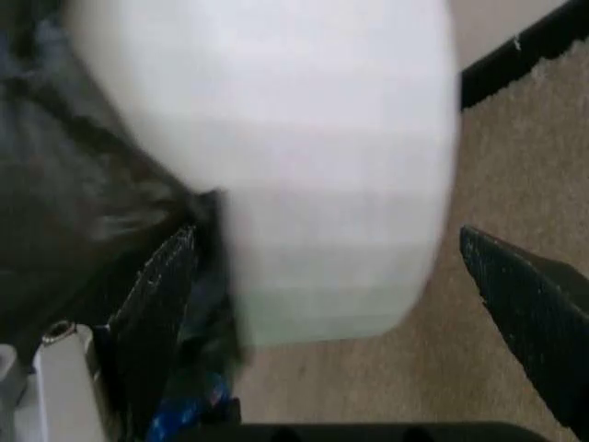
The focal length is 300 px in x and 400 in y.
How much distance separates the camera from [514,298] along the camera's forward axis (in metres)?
0.089

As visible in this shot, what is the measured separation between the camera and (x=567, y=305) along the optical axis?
0.236 ft

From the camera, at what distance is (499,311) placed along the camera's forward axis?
9.7cm

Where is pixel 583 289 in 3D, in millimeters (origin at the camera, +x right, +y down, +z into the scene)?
(75, 12, 76)

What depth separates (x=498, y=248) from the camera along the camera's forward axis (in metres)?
0.096

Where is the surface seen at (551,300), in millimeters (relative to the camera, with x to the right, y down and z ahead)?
(67, 15, 76)

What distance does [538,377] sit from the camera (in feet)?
0.269

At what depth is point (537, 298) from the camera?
3.17 inches

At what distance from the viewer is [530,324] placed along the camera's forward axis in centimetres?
8.4

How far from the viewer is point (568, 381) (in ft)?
0.240

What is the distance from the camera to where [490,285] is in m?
0.100
